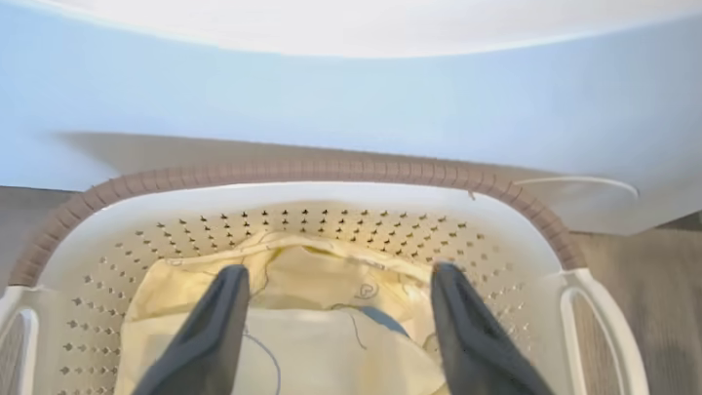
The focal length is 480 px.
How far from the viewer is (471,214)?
28.3 centimetres

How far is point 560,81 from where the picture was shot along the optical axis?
0.183 metres

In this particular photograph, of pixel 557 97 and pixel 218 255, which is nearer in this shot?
pixel 557 97

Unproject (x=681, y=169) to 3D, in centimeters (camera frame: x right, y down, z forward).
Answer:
(17.8, -1.5, 25.8)

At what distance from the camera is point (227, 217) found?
0.293 m

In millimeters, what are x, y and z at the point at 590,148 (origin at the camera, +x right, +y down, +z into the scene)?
(118, -24, 238)

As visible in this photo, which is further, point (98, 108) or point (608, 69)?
point (98, 108)

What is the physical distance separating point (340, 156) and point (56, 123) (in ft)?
0.496

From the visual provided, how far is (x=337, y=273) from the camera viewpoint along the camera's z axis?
0.352m

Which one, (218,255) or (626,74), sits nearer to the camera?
(626,74)

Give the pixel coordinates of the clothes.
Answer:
(324, 374)

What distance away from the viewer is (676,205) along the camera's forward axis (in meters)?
0.318

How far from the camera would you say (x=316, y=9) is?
0.560 feet

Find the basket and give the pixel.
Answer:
(304,171)

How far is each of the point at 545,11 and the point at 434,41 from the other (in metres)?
0.037

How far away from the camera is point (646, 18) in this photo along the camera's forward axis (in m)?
0.151

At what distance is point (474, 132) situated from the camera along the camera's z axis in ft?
0.744

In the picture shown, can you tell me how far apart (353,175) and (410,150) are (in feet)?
0.109

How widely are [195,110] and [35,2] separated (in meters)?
0.079
